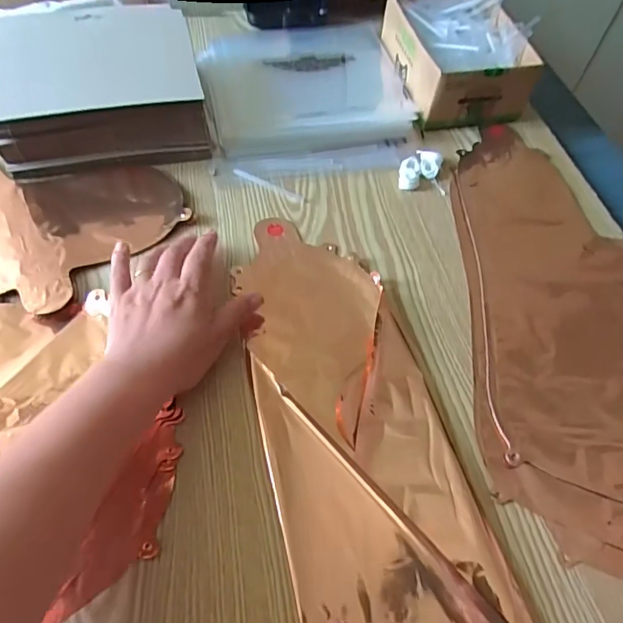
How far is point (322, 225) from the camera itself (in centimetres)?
49.2

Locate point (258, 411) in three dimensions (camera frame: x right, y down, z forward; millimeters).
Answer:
(-40, 76, 377)

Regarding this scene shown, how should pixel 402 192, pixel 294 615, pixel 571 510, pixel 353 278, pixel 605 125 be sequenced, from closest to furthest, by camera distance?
pixel 294 615, pixel 571 510, pixel 353 278, pixel 402 192, pixel 605 125

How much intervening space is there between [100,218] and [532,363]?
1.344 feet

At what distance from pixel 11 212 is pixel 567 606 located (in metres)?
0.551

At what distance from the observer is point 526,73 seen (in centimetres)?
56.2

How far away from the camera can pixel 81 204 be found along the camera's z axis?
0.483 m

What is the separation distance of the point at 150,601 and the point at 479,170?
49.9cm

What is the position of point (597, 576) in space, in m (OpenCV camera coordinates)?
(0.187, 0.173, 0.327)

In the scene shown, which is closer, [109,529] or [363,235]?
[109,529]

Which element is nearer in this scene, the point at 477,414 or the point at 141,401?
the point at 141,401

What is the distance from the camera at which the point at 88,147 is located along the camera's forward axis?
492mm

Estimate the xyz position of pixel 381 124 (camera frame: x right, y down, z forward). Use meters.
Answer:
(0.083, -0.221, 0.593)

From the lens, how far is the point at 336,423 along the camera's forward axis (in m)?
0.371

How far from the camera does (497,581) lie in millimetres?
317

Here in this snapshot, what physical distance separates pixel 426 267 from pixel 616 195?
292 mm

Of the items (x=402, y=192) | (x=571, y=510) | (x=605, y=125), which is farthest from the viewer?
(x=605, y=125)

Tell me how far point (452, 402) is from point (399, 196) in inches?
9.07

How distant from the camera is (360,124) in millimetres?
590

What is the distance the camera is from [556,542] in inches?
13.38

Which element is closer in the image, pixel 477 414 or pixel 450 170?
pixel 477 414

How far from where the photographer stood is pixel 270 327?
424mm

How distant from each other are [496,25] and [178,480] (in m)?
0.621
